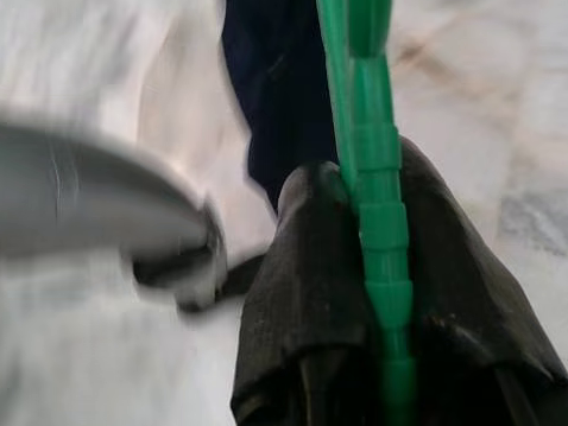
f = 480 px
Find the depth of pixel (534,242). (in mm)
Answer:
759 millimetres.
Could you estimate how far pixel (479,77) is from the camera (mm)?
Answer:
882 millimetres.
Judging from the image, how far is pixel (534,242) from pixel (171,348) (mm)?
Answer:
630 millimetres.
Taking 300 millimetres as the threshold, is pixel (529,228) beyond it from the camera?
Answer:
Yes.
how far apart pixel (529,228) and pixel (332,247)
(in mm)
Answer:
813 millimetres.
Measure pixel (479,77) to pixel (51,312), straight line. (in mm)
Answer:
904 millimetres.
